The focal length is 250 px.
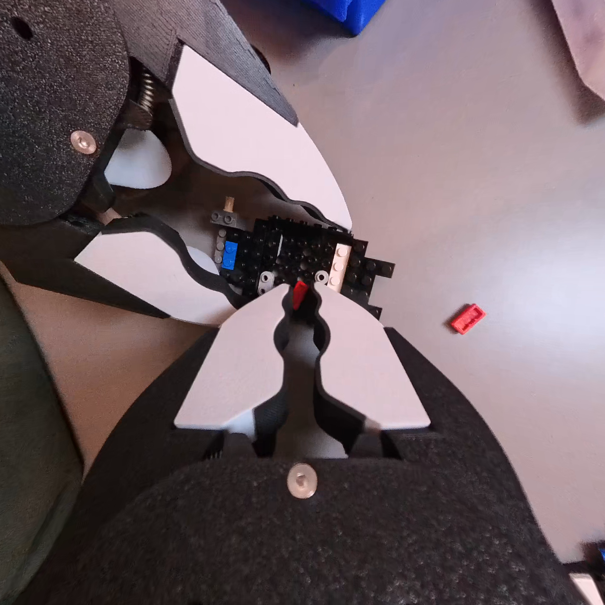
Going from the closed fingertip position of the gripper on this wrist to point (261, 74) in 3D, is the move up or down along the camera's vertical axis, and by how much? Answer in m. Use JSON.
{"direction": "up", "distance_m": 0.066}

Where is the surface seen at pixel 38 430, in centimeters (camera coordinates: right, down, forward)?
(-16.8, 8.2, 16.2)

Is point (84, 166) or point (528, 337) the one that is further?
point (528, 337)

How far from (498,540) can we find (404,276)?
0.386ft

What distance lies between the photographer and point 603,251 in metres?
0.13

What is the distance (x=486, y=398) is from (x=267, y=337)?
125 mm

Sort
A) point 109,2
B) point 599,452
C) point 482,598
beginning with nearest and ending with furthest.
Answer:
point 482,598, point 109,2, point 599,452

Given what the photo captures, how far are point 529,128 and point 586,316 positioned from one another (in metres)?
0.10

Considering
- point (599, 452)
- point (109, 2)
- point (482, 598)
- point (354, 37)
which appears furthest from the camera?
point (354, 37)

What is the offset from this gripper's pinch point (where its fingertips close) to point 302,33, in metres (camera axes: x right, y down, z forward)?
(0.000, -0.156, 0.011)

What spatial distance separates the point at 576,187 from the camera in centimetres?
12.8

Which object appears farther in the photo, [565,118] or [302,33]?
[302,33]

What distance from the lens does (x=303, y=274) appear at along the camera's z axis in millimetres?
147

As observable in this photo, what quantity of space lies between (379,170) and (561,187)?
0.09 metres

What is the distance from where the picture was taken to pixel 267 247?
0.483ft

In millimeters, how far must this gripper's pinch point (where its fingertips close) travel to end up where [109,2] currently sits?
115

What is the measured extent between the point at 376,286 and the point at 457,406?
0.09 meters

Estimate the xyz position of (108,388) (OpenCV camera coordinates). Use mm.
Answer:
(-136, 60, 178)

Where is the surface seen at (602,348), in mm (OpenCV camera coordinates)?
(149, 23, 126)

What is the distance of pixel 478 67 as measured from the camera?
0.450 ft

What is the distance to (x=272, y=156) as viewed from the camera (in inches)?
3.78

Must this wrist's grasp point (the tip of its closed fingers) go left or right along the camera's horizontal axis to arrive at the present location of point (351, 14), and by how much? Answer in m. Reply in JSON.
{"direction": "right", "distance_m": 0.027}

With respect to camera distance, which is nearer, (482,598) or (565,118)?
(482,598)

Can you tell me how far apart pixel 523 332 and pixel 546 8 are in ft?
0.55

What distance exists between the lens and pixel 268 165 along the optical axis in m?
0.10

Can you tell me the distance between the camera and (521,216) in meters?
0.13

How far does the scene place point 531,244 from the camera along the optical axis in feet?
0.43
